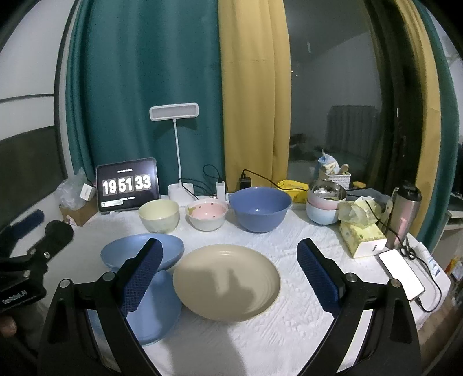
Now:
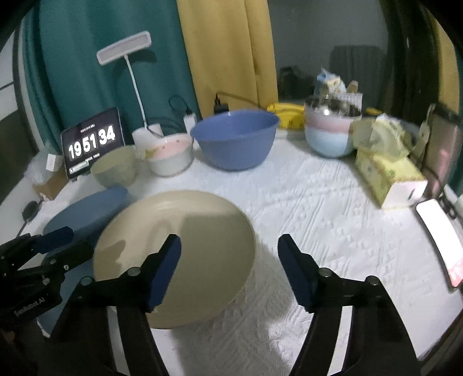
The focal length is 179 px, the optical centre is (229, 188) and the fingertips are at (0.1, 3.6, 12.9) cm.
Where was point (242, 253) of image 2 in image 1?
[271, 282]
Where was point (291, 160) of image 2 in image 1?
[295, 227]
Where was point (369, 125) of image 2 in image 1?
[349, 205]
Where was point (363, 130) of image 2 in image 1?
[345, 209]
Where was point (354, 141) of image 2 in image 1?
[339, 215]
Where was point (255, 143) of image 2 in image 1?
[276, 217]
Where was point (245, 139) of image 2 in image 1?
[271, 215]
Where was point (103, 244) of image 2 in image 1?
[178, 275]
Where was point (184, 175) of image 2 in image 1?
[219, 232]
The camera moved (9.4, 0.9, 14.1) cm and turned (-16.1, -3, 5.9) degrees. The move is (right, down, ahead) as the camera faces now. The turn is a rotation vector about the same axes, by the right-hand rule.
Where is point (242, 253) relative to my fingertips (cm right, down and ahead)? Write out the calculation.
Match in image 1: (271, 282)
Lens distortion: too large to triangulate
Depth ≈ 17.9 cm
Right of the camera ≈ 1.3 cm
Down from the camera ≈ 6.8 cm
From the fingertips = (right, down, depth) - fingertips = (1.3, 6.8, 17.9) - (0.1, 3.6, 12.9) = (1.2, 3.2, 5.0) cm
Between the fingers? no
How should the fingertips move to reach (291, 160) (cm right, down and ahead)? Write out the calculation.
Match in image 1: (295, 227)
Lens distortion: too large to triangulate
Depth ≈ 33.1 cm
Right of the camera ≈ 12.1 cm
Down from the camera ≈ -5.4 cm
From the fingertips = (right, down, depth) - fingertips = (12.1, -5.4, 33.1) - (0.1, 3.6, 12.9) = (12.0, -9.0, 20.2) cm
Between the fingers? no
